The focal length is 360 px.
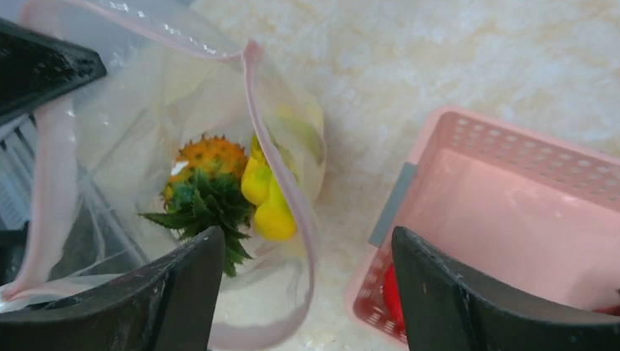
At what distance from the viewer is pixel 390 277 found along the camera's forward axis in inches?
12.64

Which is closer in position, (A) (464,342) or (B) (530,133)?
(A) (464,342)

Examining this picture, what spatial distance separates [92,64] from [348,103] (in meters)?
0.311

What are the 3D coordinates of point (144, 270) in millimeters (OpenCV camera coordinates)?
(-44, 25, 97)

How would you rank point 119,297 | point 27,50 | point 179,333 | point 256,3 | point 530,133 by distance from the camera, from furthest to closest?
point 256,3 → point 530,133 → point 27,50 → point 179,333 → point 119,297

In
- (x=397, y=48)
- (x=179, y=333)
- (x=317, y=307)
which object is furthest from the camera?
(x=397, y=48)

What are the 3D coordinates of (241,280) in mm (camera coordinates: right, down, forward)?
(-77, 119, 407)

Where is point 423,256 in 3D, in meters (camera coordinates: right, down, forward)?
(0.035, 0.025, 0.109)

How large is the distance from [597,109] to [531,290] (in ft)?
0.669

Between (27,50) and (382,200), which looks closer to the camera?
(27,50)

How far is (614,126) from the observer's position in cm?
36.3

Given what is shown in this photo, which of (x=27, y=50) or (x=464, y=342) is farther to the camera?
(x=27, y=50)

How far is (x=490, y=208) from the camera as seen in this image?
36.8cm

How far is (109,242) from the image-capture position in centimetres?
45.4

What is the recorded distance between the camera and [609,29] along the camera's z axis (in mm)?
393

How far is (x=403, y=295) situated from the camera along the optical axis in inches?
5.13

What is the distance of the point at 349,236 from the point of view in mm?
395

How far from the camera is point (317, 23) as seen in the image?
1.606 feet

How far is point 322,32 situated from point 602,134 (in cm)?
34.2

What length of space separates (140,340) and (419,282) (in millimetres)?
78

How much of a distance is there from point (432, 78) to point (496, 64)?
7.3cm

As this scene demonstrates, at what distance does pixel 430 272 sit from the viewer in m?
0.100

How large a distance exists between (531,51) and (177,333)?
1.520 ft
